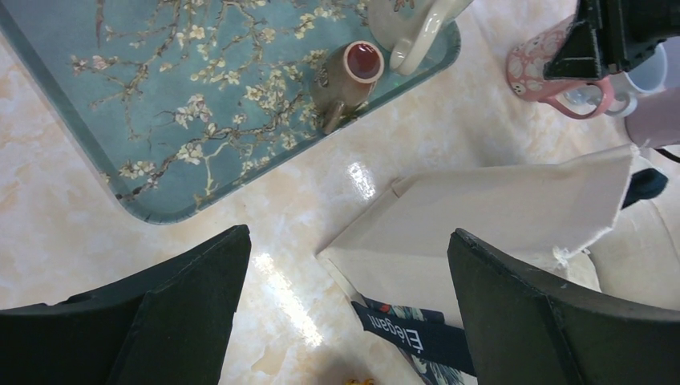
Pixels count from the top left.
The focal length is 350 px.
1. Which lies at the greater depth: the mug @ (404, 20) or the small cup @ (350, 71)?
The mug.
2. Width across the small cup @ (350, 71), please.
~0.056 m.
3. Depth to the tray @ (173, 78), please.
~0.357 m.
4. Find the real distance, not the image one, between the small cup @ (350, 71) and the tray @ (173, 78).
~0.186 m.
